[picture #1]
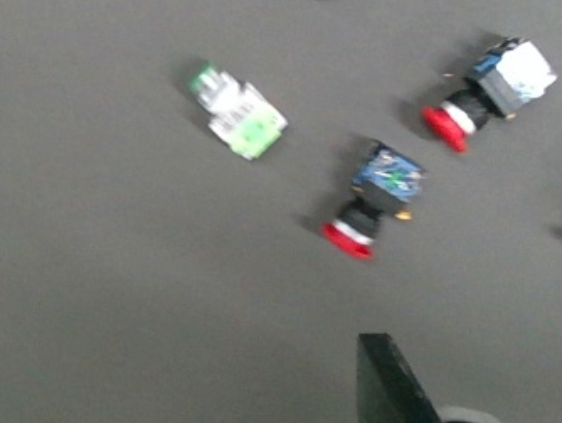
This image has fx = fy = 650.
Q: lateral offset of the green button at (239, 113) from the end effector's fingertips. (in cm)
Right 2.9 centimeters

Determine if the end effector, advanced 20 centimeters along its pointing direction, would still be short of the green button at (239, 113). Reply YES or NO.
YES

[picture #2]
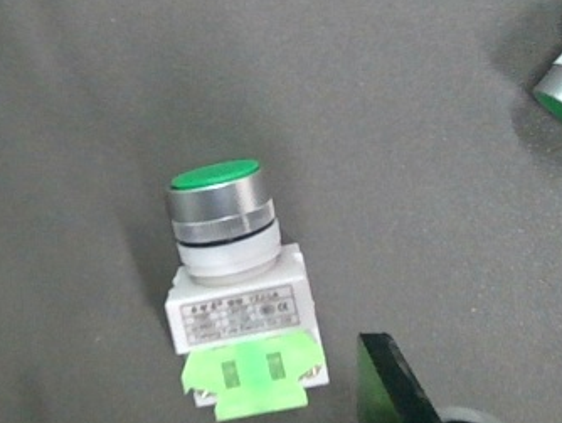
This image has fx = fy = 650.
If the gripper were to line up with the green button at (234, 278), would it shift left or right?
Right

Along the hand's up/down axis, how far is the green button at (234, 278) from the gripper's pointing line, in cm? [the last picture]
Up 2.5 centimeters

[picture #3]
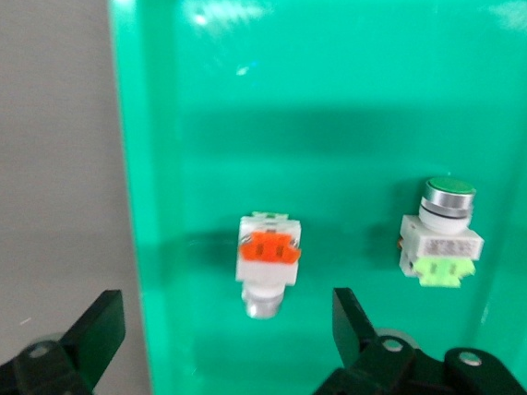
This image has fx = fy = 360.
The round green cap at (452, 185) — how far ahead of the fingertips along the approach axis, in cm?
5.2 centimeters

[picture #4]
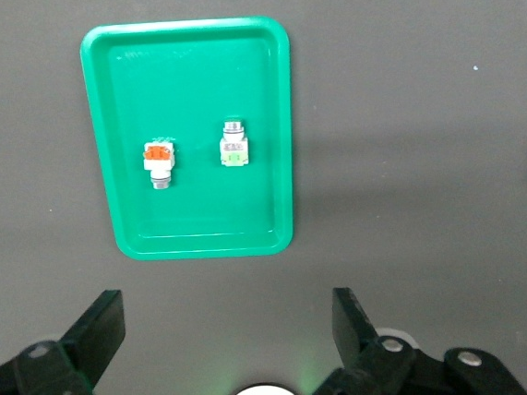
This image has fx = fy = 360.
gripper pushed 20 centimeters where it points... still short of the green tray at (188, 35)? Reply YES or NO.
YES

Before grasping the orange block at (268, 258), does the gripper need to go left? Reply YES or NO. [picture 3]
NO

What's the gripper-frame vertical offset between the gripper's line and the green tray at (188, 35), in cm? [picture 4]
Up 21.7 centimeters

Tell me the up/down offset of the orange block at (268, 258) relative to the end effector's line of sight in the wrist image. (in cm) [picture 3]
Up 0.9 centimeters

